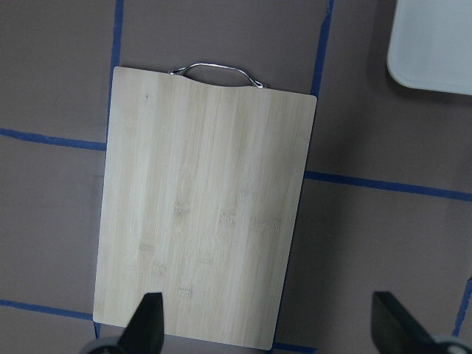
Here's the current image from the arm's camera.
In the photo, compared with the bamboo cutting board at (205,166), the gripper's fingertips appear lower.
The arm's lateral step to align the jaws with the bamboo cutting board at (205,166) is 5 centimeters left.
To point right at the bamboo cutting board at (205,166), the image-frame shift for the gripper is up.
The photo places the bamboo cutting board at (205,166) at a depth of 41 centimeters.
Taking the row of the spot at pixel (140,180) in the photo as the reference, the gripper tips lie below it.
